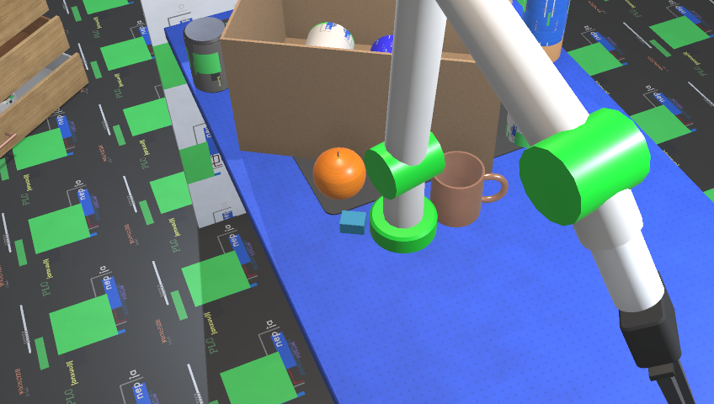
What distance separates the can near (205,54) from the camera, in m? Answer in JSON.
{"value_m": 1.40}
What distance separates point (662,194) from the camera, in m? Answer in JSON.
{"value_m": 1.28}
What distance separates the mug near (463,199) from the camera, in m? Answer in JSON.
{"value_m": 1.20}
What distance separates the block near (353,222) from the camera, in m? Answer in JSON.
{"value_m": 1.23}
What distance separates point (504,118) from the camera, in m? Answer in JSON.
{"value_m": 1.40}
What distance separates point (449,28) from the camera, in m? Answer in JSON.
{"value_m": 1.47}
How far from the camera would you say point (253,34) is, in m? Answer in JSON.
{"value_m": 1.35}
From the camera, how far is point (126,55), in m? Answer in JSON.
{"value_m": 2.80}
